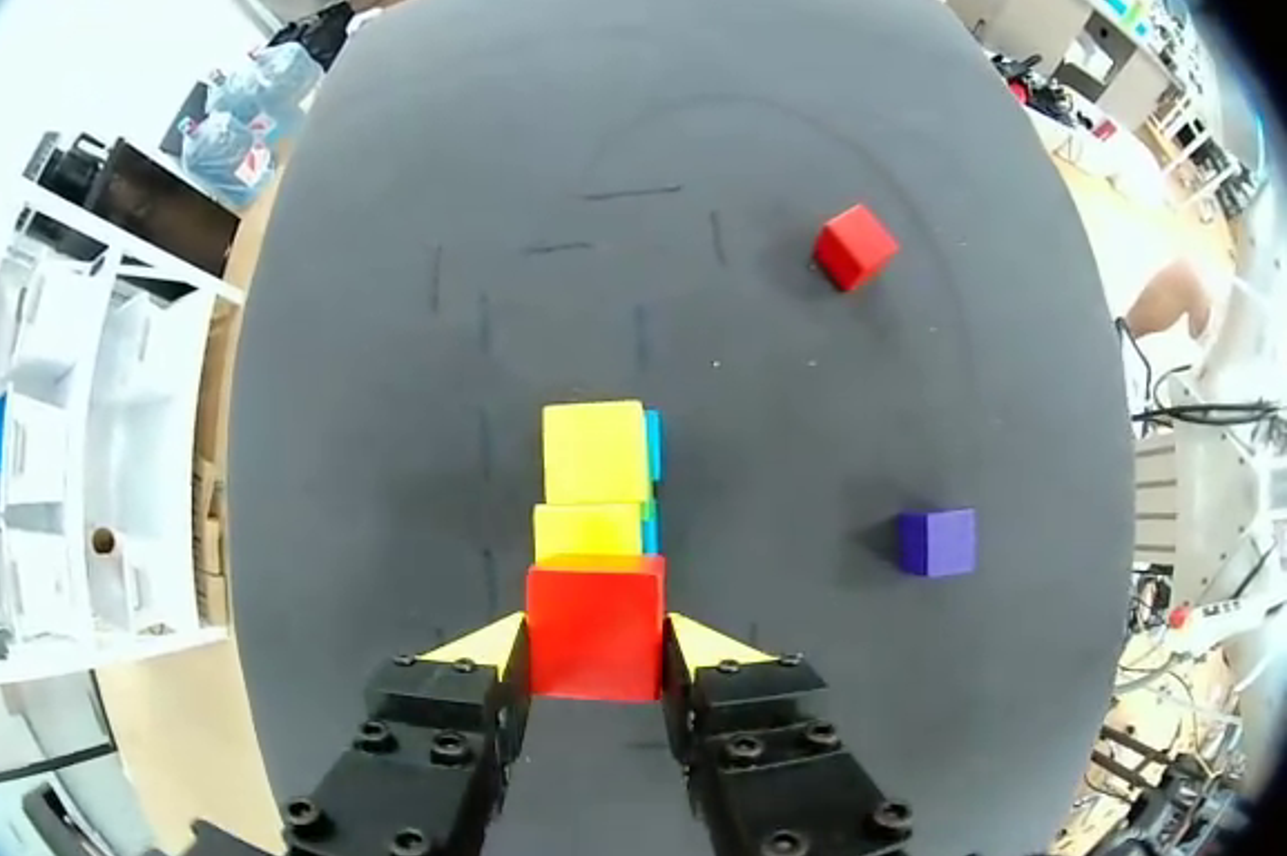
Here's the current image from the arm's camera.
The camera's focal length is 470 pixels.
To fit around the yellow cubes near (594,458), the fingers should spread 3.2 cm.
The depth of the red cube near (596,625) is 9.8 cm.
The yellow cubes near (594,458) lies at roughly 13.9 cm from the camera.
